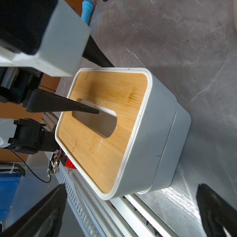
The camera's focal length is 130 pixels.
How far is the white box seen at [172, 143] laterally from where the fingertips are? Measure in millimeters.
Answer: 52mm to the right.
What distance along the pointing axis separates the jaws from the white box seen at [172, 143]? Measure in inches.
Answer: Approx. 3.1in.
